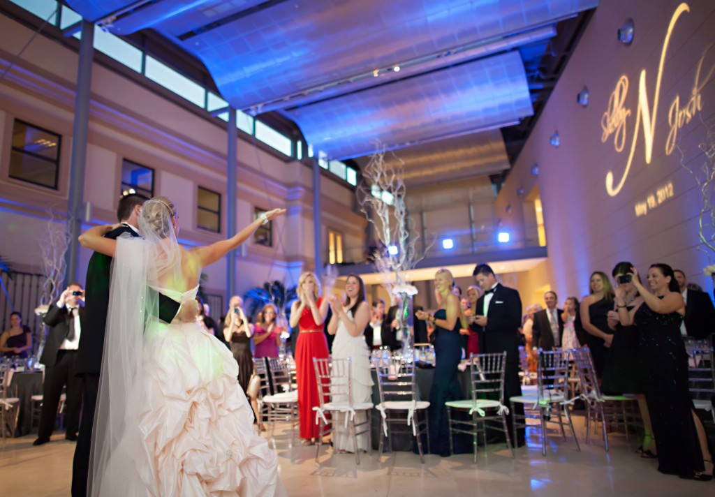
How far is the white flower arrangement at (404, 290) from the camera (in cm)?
536.3
